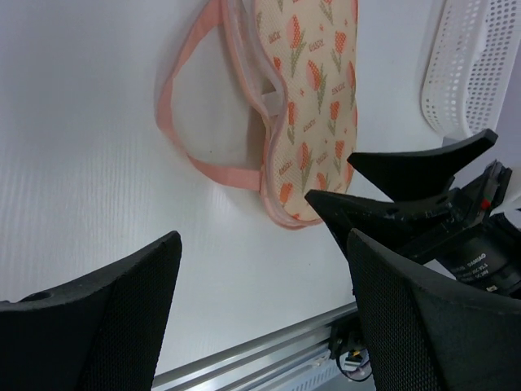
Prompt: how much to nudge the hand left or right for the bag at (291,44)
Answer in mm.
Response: 27 mm to the right

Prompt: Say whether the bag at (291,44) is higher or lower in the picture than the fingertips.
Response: higher

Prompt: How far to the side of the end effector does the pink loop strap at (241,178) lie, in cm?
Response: 2.2 cm to the left

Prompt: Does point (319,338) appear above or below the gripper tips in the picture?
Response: below

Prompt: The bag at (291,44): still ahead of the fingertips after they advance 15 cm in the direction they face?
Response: yes

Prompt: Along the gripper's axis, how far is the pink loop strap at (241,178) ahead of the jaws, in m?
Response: 0.140 m

